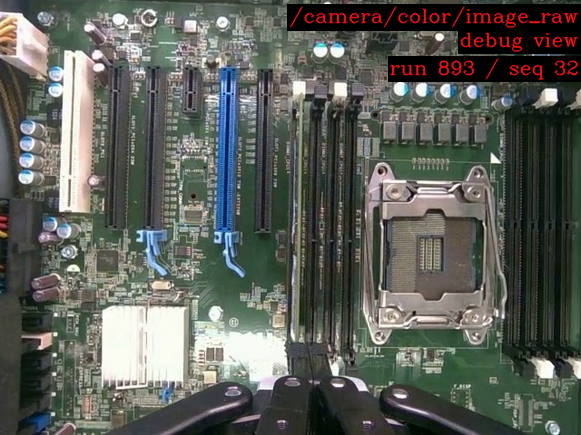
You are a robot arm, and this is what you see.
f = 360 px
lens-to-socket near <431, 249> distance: 8.0 inches
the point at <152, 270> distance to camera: 8.0 inches
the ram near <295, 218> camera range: 7.6 inches
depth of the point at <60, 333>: 7.9 inches
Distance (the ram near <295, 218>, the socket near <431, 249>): 3.2 inches
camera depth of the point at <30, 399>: 7.5 inches
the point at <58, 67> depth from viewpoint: 7.7 inches
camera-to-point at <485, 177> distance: 8.2 inches
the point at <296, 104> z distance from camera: 7.6 inches
